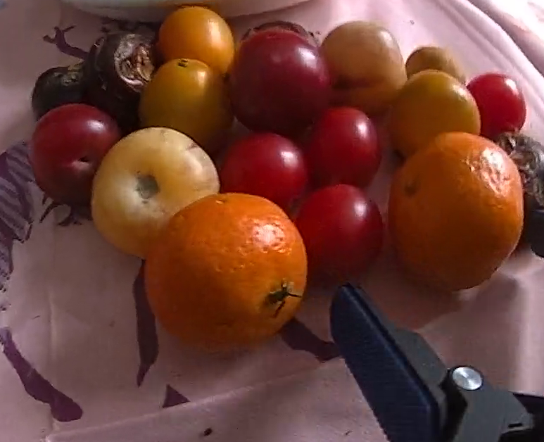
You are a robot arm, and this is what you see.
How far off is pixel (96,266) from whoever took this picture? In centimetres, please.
Roughly 14.8cm.
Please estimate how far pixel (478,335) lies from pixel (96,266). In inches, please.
Roughly 5.3in in a straight line.
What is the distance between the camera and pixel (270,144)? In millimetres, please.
Maybe 143mm.
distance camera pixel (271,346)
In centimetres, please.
Somewhere near 13.3cm.
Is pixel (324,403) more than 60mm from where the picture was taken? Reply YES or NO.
YES.
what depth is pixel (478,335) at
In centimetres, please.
It's about 12.8cm away.
